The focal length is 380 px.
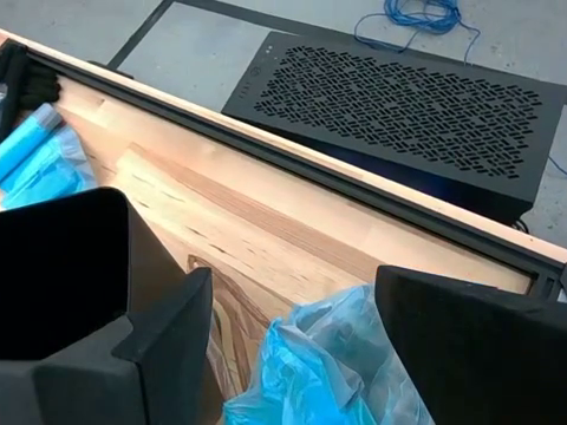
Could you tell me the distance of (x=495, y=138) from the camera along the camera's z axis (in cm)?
67.6

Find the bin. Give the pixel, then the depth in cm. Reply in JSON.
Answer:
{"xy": [8, 278], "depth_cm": 30.6}

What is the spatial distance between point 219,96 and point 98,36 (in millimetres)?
874

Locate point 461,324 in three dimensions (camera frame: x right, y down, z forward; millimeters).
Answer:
(34, 21, 75)

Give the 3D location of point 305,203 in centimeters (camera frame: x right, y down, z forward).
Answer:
(2.6, -1.1, 47.4)

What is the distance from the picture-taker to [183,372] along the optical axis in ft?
0.25

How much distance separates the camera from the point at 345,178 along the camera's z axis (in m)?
0.46

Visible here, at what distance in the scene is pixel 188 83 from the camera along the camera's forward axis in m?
1.66

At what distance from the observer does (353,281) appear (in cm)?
42.6

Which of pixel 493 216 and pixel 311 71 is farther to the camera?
pixel 311 71

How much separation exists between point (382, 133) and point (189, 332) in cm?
69.0

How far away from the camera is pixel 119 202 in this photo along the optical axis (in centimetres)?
25.2

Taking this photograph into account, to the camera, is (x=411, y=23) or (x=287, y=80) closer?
(x=287, y=80)

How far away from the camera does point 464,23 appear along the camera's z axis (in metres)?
1.51

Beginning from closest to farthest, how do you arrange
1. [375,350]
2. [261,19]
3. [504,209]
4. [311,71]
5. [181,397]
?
[181,397], [375,350], [504,209], [311,71], [261,19]

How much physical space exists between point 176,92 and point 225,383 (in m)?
1.54

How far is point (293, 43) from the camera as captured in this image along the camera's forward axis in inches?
33.47

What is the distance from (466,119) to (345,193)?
1.234 feet
